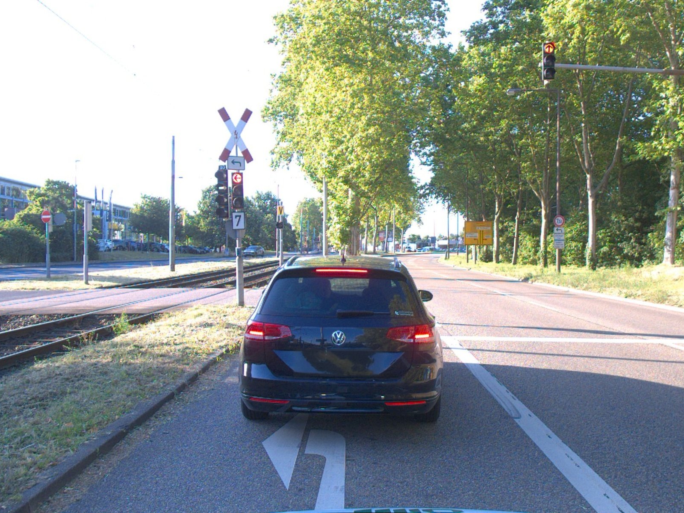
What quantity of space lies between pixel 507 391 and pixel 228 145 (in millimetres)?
12407

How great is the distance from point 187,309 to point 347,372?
12.1 metres

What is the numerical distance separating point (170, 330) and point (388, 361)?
7.27 meters

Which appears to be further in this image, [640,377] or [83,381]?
[640,377]

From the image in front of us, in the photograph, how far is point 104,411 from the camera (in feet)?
19.9

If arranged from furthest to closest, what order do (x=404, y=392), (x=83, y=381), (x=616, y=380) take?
1. (x=616, y=380)
2. (x=83, y=381)
3. (x=404, y=392)

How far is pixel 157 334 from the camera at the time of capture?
36.9 feet

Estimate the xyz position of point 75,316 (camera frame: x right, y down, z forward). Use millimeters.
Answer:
(-6081, 1297, 16090)

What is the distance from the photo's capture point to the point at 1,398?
675 cm

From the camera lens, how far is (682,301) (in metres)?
20.1

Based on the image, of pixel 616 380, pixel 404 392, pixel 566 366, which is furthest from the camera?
pixel 566 366

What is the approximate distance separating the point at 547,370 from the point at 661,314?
33.2 feet

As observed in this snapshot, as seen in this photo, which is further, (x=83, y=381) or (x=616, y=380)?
(x=616, y=380)

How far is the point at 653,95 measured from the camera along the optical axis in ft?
106

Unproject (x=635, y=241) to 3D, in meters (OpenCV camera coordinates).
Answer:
(21.83, -1.06, 50.42)

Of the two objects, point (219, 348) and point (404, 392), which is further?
point (219, 348)

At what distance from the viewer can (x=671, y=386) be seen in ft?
26.2

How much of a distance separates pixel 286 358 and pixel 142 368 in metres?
3.27

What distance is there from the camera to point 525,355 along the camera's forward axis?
10253 mm

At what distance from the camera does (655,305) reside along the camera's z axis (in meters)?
20.7

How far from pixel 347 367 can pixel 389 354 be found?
35 cm

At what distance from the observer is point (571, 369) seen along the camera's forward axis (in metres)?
9.09

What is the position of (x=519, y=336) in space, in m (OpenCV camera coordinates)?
(3.27, 1.40, 12.57)
